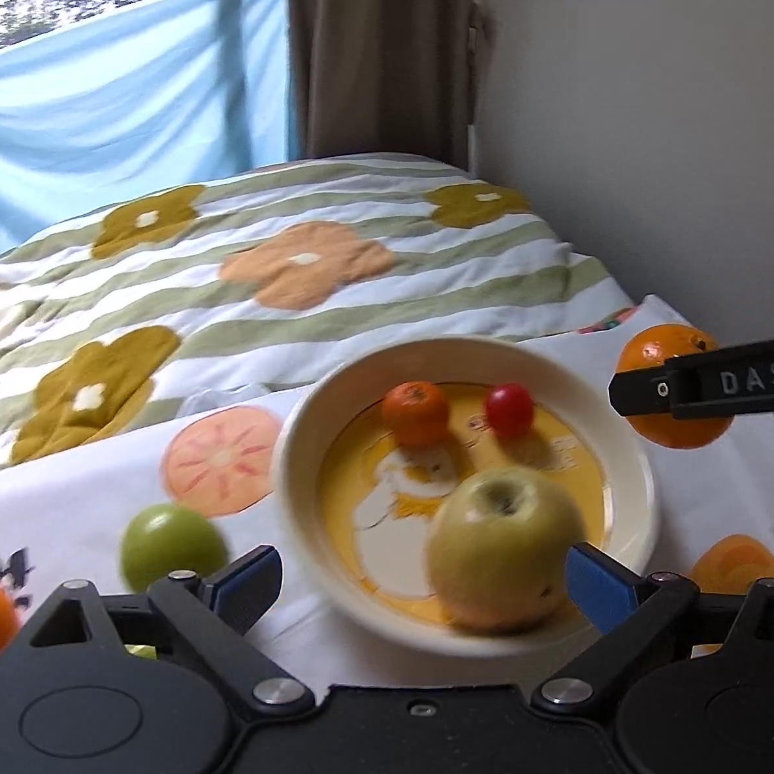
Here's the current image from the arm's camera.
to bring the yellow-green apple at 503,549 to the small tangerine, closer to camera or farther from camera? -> farther
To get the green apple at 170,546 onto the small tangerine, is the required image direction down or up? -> up
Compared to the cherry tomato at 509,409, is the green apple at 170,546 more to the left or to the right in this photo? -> left
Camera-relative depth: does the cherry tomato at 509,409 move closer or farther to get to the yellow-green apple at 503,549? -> closer
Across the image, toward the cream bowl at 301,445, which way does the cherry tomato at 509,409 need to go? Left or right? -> left
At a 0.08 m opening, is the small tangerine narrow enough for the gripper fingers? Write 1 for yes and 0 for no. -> 1
